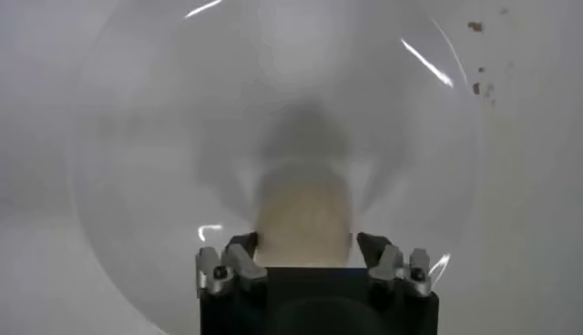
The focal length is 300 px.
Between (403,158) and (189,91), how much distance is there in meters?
0.18

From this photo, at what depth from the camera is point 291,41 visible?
0.24m

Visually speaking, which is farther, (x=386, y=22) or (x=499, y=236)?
(x=499, y=236)

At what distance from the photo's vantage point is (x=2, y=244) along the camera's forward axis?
229mm

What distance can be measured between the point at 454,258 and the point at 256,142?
206mm

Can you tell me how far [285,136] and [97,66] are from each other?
0.494 ft

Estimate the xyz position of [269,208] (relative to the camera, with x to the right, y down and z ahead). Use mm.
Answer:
(-22, 33, 252)

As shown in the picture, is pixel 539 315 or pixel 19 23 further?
pixel 539 315

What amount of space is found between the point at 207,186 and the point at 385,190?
15.0cm

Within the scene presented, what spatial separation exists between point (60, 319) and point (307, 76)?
278 mm

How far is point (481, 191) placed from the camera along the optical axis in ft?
0.89

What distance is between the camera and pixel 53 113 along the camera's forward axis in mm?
229

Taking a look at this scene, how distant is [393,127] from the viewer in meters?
0.25

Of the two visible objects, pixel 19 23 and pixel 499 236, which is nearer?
pixel 19 23

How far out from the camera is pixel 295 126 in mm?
248

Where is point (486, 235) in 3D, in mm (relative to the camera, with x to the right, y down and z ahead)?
(178, 62, 275)

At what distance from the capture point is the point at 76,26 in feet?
0.75

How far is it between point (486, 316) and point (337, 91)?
25.2cm

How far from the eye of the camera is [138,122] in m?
0.23

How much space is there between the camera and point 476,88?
0.878ft

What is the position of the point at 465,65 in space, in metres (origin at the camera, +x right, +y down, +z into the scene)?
(0.153, -0.093, 0.265)
